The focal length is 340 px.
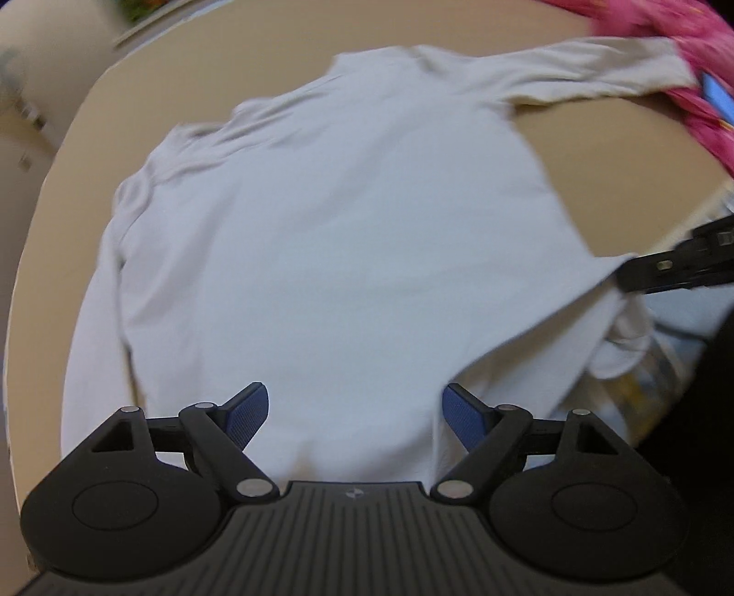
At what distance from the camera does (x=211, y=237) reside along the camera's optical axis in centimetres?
27.8

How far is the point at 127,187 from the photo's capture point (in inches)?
12.45

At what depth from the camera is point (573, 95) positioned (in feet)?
0.979

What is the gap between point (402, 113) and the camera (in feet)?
0.992

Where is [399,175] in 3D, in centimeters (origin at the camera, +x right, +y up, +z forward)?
(2.7, 12.3, 27.9)

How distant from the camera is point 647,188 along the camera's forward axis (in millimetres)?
244

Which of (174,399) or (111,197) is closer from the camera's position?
(174,399)

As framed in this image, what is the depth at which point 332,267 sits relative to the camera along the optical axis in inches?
10.19

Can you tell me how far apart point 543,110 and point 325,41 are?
345 millimetres

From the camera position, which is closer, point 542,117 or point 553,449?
point 553,449

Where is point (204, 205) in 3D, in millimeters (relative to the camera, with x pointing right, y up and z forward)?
(-156, 109, 292)

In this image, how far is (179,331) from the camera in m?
0.259

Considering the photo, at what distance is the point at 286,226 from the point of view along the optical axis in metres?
0.275

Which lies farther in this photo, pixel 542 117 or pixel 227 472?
pixel 542 117

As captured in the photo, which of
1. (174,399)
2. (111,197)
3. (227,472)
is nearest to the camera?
(227,472)

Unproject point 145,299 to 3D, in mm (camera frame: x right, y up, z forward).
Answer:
(-203, 19, 268)

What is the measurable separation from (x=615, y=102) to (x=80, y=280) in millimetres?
683

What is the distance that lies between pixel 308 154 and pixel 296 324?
168 millimetres

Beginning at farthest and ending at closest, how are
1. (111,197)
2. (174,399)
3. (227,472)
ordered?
1. (111,197)
2. (174,399)
3. (227,472)

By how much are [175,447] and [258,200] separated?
24.8 cm

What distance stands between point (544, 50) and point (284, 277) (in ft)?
1.532

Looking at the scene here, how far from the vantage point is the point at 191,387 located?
0.241 metres

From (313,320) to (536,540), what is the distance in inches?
8.48
